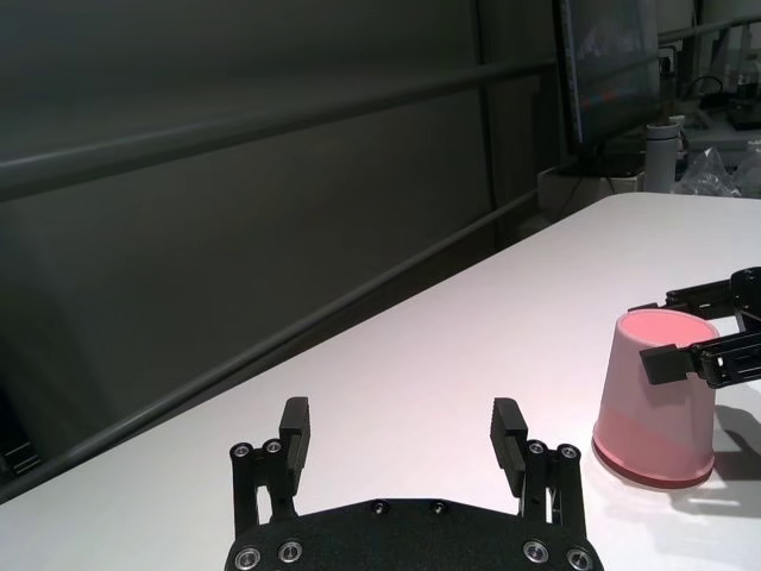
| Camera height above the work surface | 24.2 cm |
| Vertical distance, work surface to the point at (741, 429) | 0.0 cm |
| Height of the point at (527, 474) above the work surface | 13.0 cm |
